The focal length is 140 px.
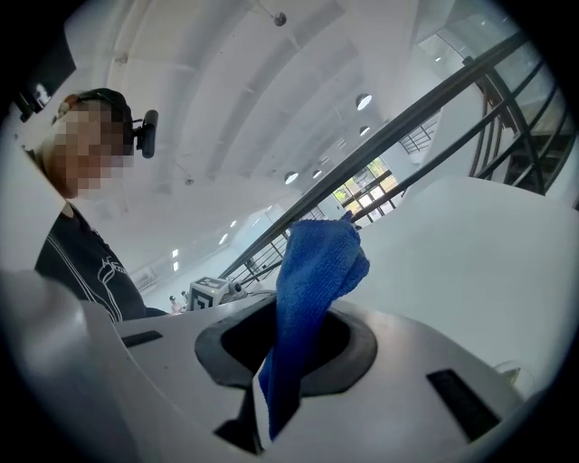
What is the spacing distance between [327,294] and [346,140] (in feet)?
23.352

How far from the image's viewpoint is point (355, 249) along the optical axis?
94mm

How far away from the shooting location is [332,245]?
0.093m

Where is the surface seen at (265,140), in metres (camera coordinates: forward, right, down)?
(3.862, -0.769, -2.819)

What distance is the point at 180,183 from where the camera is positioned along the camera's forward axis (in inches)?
115.87

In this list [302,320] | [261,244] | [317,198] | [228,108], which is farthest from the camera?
[228,108]

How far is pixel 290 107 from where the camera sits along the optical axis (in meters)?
3.215

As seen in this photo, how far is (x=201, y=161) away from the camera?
9.847 ft

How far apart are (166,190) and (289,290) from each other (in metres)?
4.295

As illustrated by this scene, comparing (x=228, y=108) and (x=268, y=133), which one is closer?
(x=228, y=108)

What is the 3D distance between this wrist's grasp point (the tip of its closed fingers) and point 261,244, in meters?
0.957

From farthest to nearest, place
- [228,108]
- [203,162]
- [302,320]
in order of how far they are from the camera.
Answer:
[203,162]
[228,108]
[302,320]

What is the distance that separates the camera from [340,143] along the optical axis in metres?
5.459

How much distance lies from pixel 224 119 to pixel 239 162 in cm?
150.9

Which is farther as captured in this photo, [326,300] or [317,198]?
[317,198]

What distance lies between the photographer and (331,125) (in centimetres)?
459.4

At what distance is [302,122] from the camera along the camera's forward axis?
393.3 centimetres

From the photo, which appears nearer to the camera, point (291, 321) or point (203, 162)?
point (291, 321)

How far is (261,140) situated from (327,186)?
165.22 inches

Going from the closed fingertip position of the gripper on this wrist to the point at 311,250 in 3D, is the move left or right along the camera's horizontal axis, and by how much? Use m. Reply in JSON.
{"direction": "right", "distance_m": 0.023}

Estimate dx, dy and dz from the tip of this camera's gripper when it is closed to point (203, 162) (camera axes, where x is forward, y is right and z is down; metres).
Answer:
(2.962, -2.292, -1.839)

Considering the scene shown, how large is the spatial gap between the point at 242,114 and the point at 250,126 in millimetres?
452

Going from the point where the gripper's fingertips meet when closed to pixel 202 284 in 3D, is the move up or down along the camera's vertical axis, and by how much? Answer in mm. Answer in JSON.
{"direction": "down", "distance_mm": 49}

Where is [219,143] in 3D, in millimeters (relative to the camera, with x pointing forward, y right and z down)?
(2980, -1823, -2237)

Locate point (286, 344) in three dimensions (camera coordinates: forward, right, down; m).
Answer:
(0.080, -0.002, 0.081)

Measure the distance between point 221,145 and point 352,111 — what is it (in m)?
5.178

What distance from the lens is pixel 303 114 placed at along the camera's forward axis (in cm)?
365.2
